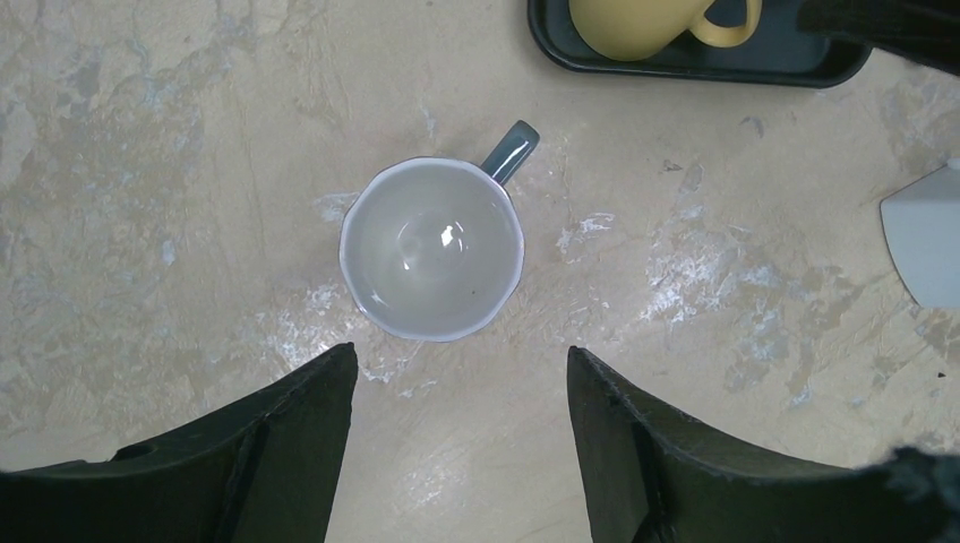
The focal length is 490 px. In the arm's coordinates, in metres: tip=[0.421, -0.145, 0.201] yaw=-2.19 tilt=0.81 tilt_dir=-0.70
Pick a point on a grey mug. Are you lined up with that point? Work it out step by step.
Grey mug: at (431, 249)
Spot straight below the gripper: (454, 321)
Gap right in the picture ≈ -0.012 m
Gap up in the picture ≈ 0.033 m
Picture right, in the arm's axes = (cos(yaw), sin(yaw)) = (cos(-2.19), sin(-2.19)) = (-0.580, -0.814)
Picture up, in the arm's axes = (-sin(yaw), cos(yaw)) = (0.814, -0.580)
Move = gap right * picture right + gap up * picture up = -0.012 * (-0.580, -0.814) + 0.033 * (0.814, -0.580) = (0.034, -0.009) m
Target = tip + move = (0.421, -0.145) + (0.034, -0.009) = (0.455, -0.154) m
Distance to move = sqrt(0.034^2 + (-0.009)^2) = 0.035 m
Lined up (within 0.02 m)? 0.035 >= 0.02, so no
